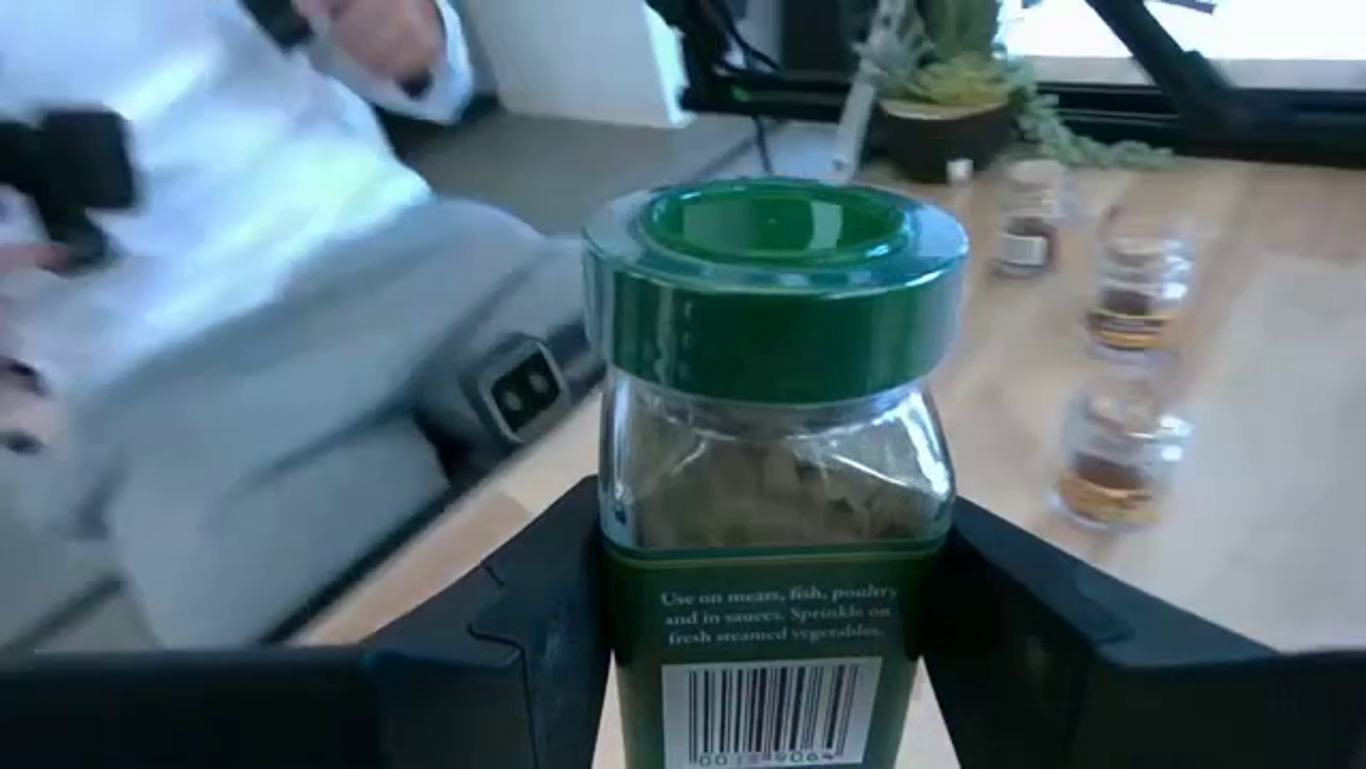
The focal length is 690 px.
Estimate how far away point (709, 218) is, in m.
0.09
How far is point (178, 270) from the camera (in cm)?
51.8
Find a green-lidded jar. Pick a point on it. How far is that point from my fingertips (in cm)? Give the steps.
Where the fingertips would meet: at (760, 506), depth ≈ 10.9 cm
Green-lidded jar: at (775, 285), depth ≈ 6.5 cm
Forward = object depth - fingertip depth = 6.5 - 10.9 = -4.4 cm
Right of the fingertips ≈ -0.3 cm
Down from the fingertips ≈ -2.8 cm
Total distance = √(forward² + right² + down²) = √((-4.4)² + (-0.3)² + (-2.8)²) = 5.2 cm
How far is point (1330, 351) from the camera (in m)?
0.32
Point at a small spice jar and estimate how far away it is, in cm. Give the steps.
Location: (1031, 206)
Edges: (1001, 215), (1062, 221)
Span in the image = √((1062 - 1001)² + (221 - 215)²) = 61 px
Actual span ≈ 3.5 cm
Depth = focal length × actual span / span in the image = 690 × 3.5 / 61 = 39.6 cm
